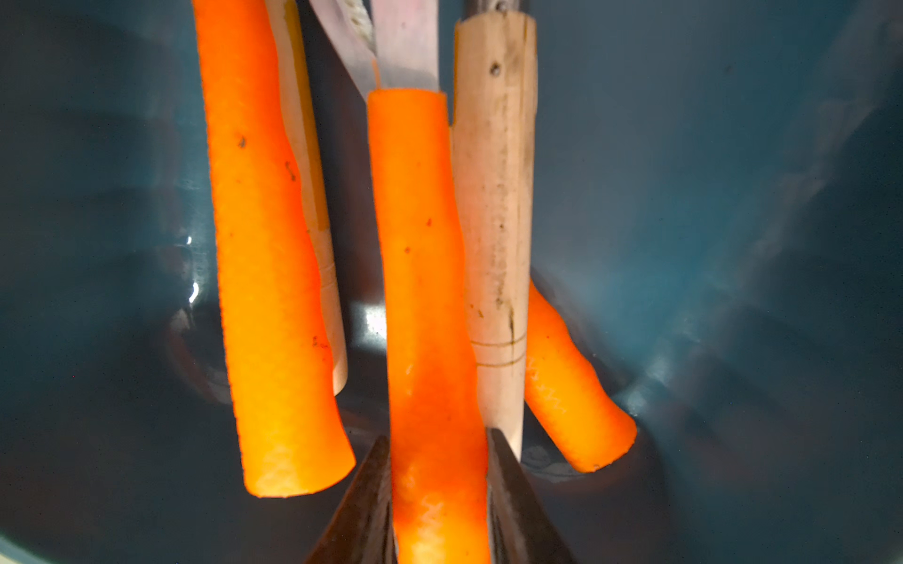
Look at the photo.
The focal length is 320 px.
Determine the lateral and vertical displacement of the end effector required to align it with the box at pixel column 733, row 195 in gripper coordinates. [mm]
right: 107, up: 60
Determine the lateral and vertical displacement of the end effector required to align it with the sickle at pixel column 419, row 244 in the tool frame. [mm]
left: 6, up: 60
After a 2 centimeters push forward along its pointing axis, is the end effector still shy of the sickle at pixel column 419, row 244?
No
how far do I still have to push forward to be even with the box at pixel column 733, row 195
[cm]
5.4
